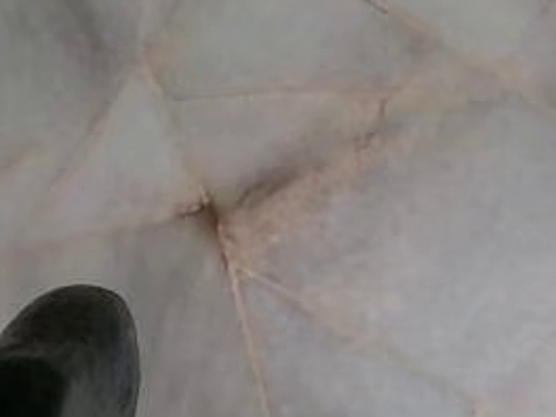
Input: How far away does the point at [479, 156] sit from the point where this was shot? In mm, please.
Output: Approximately 685 mm.
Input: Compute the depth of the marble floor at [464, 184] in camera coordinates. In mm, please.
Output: Approximately 682 mm.
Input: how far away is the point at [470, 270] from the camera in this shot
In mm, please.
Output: Approximately 668 mm.
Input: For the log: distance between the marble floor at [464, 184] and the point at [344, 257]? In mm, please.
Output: Approximately 112 mm.
